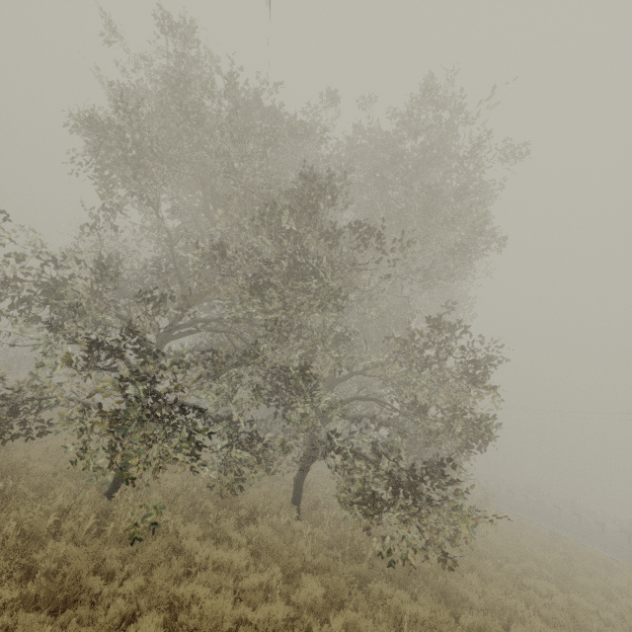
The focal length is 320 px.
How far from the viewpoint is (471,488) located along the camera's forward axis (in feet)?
24.8

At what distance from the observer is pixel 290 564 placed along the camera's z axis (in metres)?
7.61

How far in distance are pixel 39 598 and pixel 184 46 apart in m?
12.2

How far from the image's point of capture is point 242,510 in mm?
10070

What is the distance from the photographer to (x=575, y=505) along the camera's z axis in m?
30.2

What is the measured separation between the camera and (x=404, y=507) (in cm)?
809

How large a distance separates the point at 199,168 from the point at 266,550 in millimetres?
11564

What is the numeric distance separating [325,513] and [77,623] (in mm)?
8762

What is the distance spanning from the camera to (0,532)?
19.3ft

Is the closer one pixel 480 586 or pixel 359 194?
pixel 480 586

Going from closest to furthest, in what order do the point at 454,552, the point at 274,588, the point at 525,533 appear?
the point at 274,588, the point at 454,552, the point at 525,533

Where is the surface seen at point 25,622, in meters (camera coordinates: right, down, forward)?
(-3.94, 4.16, 4.29)

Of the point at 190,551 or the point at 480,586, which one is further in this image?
the point at 480,586

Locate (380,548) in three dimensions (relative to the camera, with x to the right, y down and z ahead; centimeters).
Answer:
(154, 553, 752)

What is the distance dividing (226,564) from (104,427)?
4.43 m

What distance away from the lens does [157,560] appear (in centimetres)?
657

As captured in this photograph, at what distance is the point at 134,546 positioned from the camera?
695cm

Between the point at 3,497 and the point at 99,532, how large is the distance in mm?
2240

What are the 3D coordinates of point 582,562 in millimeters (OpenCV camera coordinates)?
(12271, 11360, 14570)

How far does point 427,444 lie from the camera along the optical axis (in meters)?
9.77

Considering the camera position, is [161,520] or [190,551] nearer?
[190,551]

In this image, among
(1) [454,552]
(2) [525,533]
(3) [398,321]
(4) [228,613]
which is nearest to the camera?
(4) [228,613]

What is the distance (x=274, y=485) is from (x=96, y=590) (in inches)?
415
